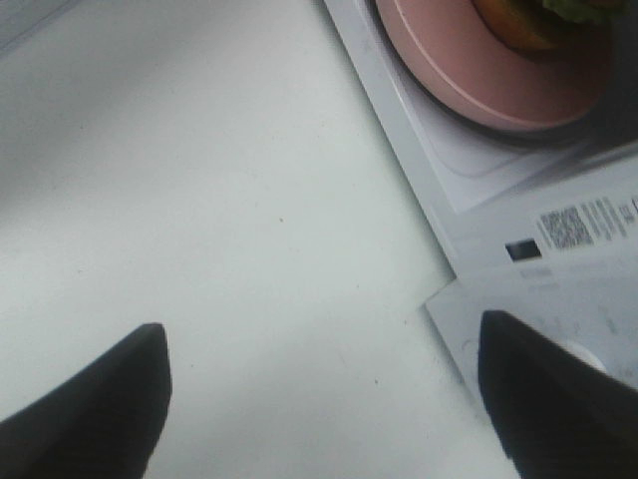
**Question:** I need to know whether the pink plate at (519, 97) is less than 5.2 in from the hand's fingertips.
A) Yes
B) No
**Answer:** B

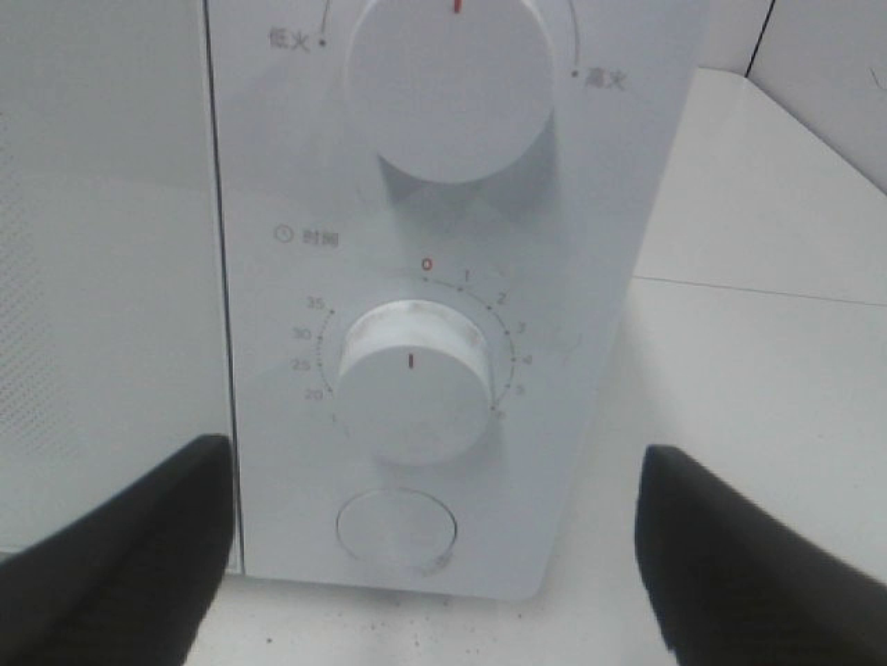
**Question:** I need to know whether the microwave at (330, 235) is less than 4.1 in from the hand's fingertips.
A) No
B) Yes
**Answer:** B

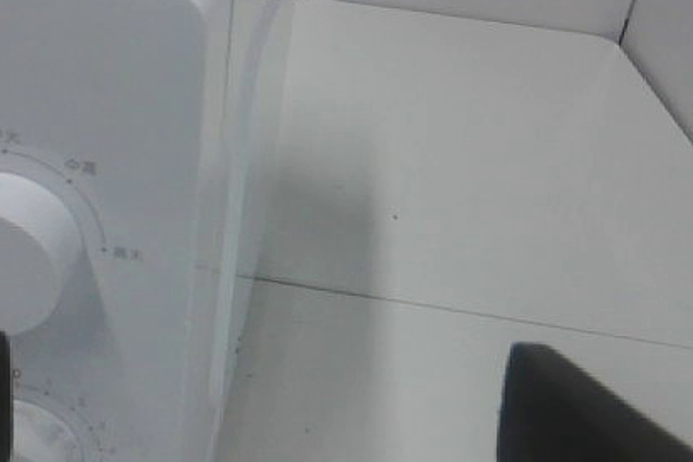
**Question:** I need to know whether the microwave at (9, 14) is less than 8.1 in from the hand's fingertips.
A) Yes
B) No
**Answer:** A

